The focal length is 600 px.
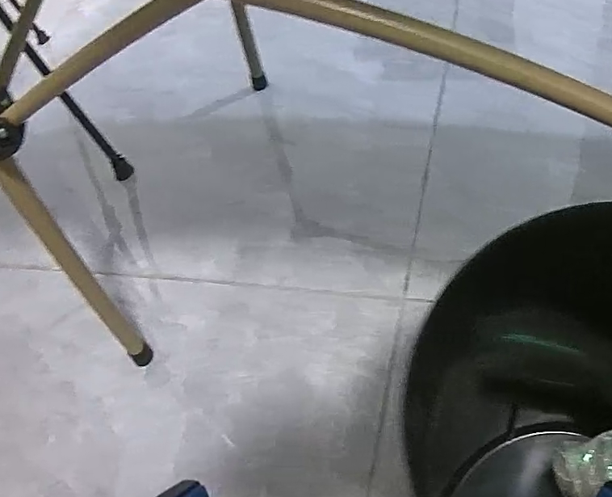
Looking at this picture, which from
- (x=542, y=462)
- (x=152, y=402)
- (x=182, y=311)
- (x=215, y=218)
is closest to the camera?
(x=542, y=462)

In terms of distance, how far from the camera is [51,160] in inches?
32.80

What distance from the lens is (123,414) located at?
55.2 centimetres

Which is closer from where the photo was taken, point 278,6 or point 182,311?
point 278,6

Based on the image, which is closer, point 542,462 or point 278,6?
point 278,6

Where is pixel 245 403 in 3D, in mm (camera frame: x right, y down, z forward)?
(-56, 138, 532)

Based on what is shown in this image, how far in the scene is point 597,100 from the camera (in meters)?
0.23

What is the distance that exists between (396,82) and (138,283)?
412 millimetres

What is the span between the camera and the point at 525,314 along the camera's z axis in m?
0.30

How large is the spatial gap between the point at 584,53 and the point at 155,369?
0.69m

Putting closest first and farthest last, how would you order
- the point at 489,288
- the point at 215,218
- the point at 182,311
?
1. the point at 489,288
2. the point at 182,311
3. the point at 215,218

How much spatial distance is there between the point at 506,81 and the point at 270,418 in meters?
0.38

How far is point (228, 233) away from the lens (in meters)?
0.66

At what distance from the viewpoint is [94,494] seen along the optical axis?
0.51 meters

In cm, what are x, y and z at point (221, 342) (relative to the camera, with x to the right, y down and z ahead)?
(-8.3, 8.9, 57.9)

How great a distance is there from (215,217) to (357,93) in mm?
251

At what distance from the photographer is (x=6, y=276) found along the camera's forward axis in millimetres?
709

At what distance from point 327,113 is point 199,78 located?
0.23m

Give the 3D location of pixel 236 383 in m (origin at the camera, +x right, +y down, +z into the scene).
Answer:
(-0.065, 0.122, 0.546)

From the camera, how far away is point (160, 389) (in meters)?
0.56

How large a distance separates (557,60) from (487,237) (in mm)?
337

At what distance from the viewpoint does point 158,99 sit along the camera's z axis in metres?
0.86

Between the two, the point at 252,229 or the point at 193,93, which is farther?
the point at 193,93
